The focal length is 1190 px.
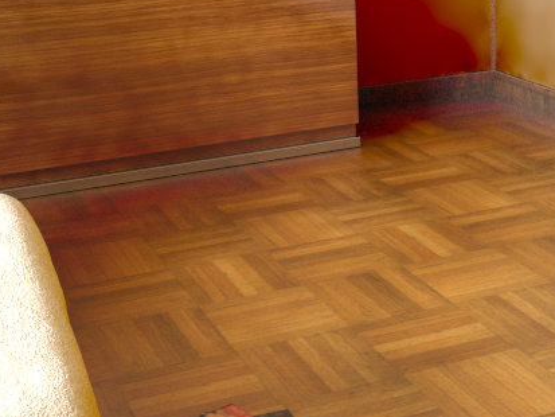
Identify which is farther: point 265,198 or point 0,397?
point 265,198

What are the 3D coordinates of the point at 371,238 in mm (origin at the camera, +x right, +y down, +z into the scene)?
(247, 77, 3151)

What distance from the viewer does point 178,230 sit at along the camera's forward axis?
329 centimetres

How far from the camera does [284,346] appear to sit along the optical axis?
2.57 metres

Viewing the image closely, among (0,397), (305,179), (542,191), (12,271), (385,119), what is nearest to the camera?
(0,397)

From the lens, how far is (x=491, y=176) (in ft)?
11.8

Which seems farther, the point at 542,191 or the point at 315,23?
the point at 315,23

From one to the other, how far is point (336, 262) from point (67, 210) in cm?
91

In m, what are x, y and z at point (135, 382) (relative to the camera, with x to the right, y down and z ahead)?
(-0.28, 0.34, 2.45)

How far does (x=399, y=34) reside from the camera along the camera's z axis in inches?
173

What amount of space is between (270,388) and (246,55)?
5.18 feet

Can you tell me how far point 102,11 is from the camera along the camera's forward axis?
353cm

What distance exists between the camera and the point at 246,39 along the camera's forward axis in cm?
373

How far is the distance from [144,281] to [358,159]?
3.68 feet

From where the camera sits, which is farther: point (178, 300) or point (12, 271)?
point (178, 300)

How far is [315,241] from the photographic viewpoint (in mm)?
3153

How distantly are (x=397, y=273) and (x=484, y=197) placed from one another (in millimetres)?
626

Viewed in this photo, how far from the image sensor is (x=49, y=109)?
3.56 meters

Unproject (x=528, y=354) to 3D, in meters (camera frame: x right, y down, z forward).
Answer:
(0.51, 0.29, 2.47)

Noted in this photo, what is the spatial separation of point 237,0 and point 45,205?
849 millimetres

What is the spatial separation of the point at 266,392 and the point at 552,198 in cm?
134

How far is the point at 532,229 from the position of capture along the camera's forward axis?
10.4 feet

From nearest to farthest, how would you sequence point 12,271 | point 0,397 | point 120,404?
point 0,397
point 12,271
point 120,404
